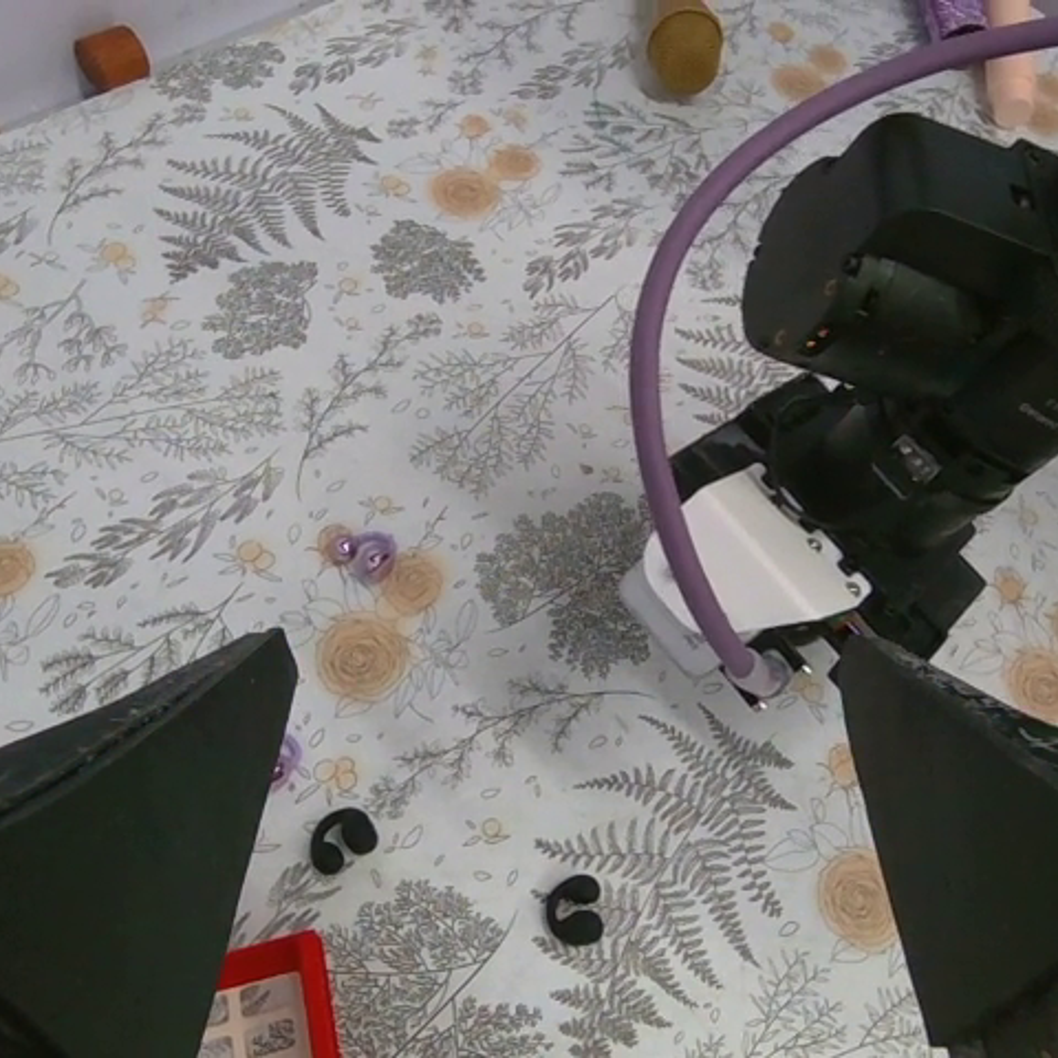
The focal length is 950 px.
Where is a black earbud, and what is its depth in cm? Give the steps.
Pixel: (351, 825)
Endpoints: (311, 856), (372, 820)
Span in pixels = √((372 - 311)² + (856 - 820)²) = 71 px
Real span ≈ 2.6 cm
Distance from the camera = focal length · real span / span in pixels = 950 · 2.6 / 71 = 34.8 cm
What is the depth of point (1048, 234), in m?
0.239
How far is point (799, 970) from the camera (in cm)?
38.2
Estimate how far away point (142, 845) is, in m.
0.099
